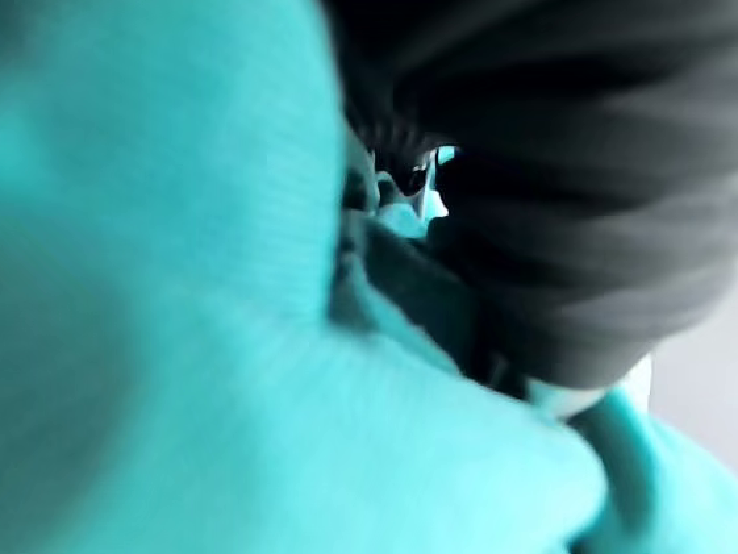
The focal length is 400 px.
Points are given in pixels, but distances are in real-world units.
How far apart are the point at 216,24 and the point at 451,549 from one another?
0.284 feet

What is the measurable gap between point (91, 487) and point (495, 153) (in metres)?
0.082

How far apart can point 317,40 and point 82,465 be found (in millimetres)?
71

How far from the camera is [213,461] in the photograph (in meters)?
0.053

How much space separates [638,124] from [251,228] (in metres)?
0.061

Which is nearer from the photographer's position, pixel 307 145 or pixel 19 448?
pixel 19 448

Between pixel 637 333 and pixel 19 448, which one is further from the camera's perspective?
pixel 637 333

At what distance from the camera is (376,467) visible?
0.061 metres

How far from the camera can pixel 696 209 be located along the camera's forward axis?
6.6 centimetres

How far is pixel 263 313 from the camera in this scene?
63 millimetres

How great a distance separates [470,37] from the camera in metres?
0.067

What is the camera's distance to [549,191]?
0.250 feet

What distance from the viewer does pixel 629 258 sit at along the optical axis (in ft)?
0.213

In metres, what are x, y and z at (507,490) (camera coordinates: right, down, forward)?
(0.025, 0.038, 0.071)

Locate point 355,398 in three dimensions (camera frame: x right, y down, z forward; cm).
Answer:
(-0.2, 2.0, 6.4)

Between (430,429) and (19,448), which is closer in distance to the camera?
(19,448)

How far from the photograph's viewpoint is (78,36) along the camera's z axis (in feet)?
0.176

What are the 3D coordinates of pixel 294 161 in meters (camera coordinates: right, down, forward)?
(-0.013, -0.019, 0.067)

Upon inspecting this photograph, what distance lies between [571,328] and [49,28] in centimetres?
9.1

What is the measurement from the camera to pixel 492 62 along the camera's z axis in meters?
0.069
